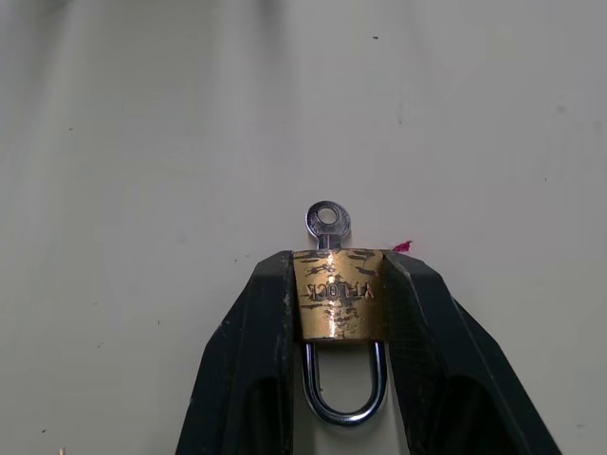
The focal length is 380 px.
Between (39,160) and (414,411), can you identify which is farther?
(39,160)

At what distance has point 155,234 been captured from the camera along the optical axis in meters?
0.108

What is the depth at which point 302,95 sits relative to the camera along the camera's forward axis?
13.2 cm

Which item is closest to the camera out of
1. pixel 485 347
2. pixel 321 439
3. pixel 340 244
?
pixel 485 347

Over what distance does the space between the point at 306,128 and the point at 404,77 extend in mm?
44

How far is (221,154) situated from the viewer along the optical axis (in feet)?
0.394

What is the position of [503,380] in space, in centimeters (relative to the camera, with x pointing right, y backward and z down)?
(3.3, -6.1, 2.5)

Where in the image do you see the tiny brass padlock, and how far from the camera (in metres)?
[339,307], 0.089 metres

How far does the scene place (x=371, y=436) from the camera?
89mm

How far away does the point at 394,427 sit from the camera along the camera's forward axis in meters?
0.089

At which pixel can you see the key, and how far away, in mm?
(327, 221), 113 mm

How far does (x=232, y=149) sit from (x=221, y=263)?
0.126 ft

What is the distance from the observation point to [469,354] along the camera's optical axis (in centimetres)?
6.3

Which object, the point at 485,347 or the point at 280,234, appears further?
the point at 280,234

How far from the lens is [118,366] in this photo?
0.094 meters

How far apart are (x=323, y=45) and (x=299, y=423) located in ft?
0.423

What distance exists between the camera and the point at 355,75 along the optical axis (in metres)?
0.137

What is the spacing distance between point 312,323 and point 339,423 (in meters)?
0.024

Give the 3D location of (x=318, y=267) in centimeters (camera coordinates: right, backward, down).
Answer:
(0.4, -9.2, 1.0)
